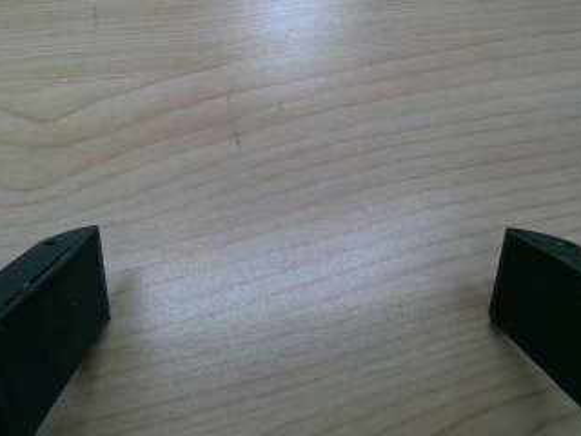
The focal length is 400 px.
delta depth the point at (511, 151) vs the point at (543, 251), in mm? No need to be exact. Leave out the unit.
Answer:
52
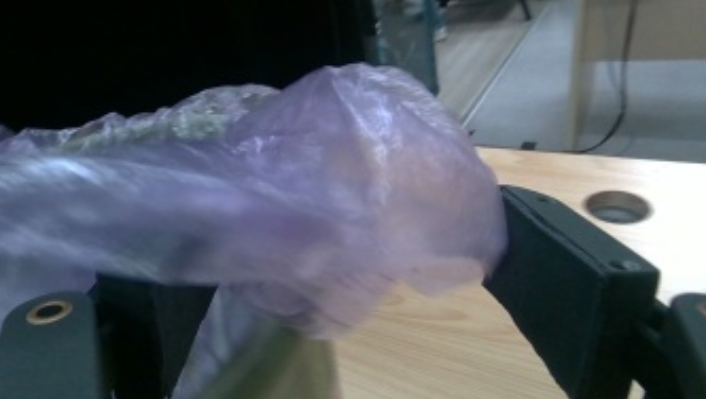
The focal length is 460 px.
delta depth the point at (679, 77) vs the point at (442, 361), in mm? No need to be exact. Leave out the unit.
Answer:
1600
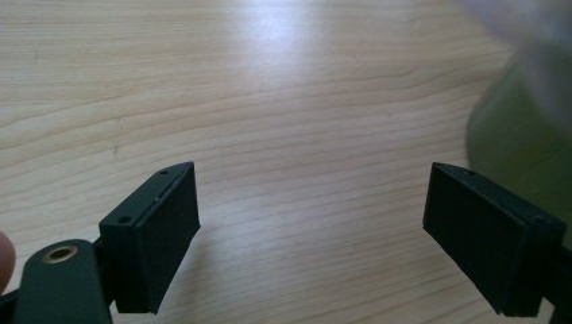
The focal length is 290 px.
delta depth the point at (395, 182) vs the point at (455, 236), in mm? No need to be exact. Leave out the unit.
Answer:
58
